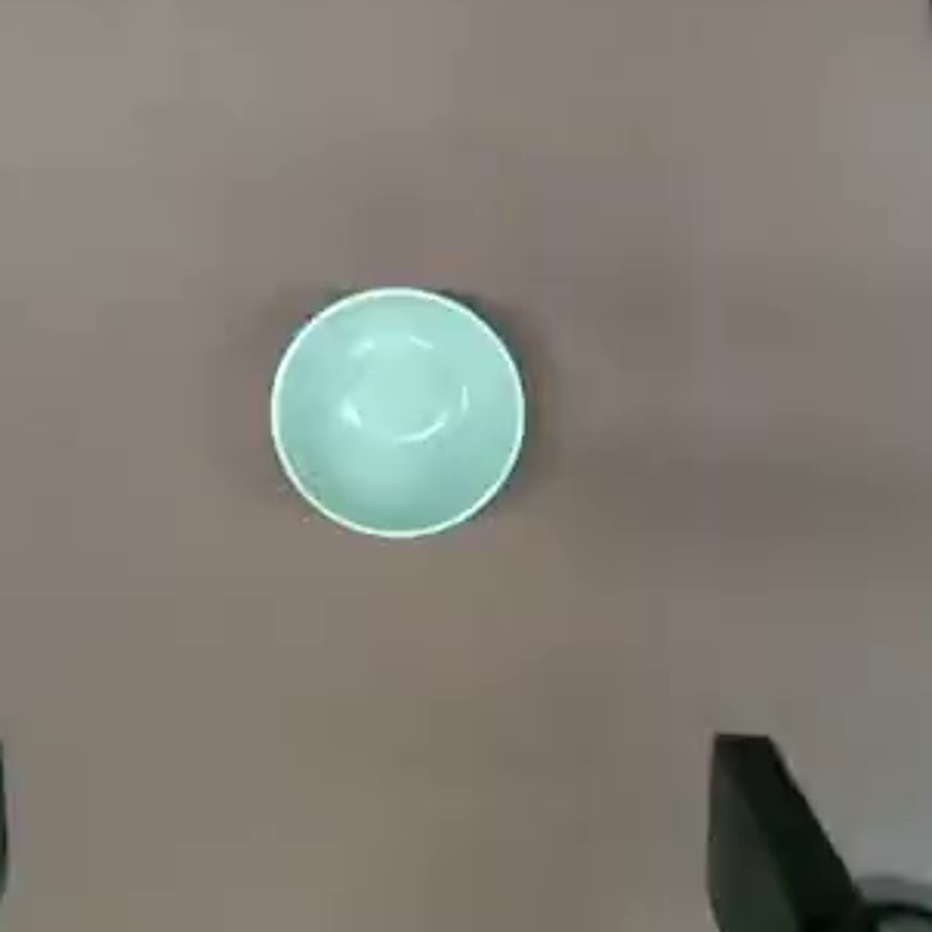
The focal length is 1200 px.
> Would you say the small pale green bowl at (399,396) is wider than 6 cm? (Y/N)
Y.
> distance camera the small pale green bowl at (399,396)
Roughly is fine.
~61 cm.
